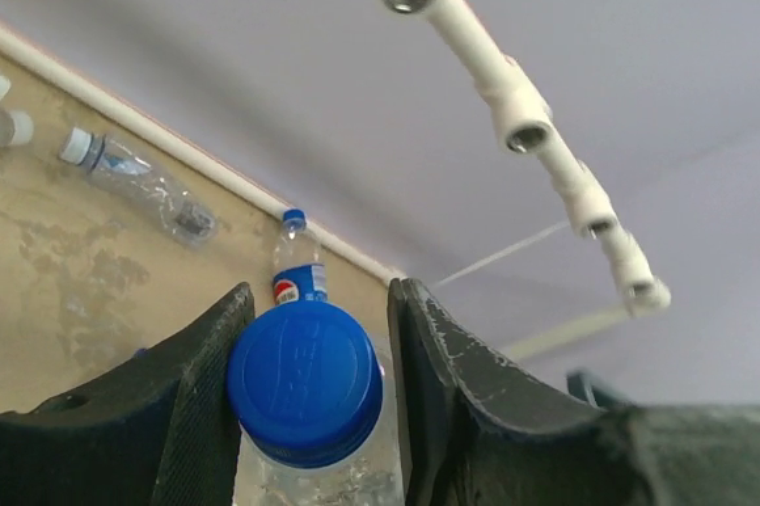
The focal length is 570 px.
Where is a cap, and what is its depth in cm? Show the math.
Location: (305, 388)
Opposite edges: (270, 311), (343, 458)
Span in the image = √((343 − 270)² + (458 − 311)²) = 164 px
Actual span ≈ 3.1 cm
Depth = focal length × actual span / span in the image = 570 × 3.1 / 164 = 10.8 cm
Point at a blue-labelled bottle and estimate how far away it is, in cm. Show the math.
Location: (298, 256)
Opposite edges: (275, 257), (320, 254)
Span in the image = √((320 − 275)² + (257 − 254)²) = 45 px
Actual span ≈ 6.0 cm
Depth = focal length × actual span / span in the image = 570 × 6.0 / 45 = 76.0 cm
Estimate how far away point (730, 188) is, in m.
0.809
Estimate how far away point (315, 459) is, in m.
0.103
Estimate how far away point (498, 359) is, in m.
0.093
